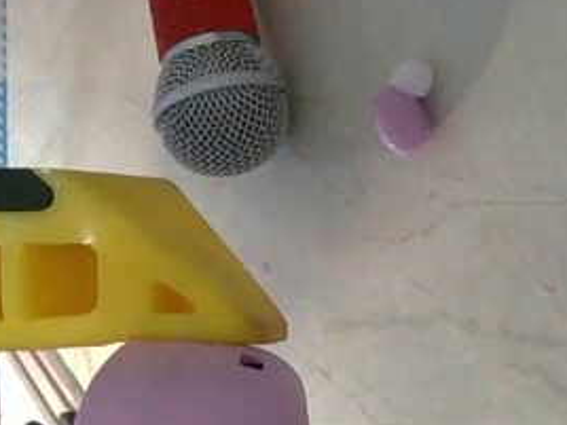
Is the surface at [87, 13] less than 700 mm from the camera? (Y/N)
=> Y
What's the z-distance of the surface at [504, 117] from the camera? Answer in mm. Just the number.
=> 240
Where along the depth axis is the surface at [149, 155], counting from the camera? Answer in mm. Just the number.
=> 430
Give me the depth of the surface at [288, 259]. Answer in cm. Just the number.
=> 33
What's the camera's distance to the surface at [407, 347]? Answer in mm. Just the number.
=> 279
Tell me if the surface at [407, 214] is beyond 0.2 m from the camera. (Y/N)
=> Y
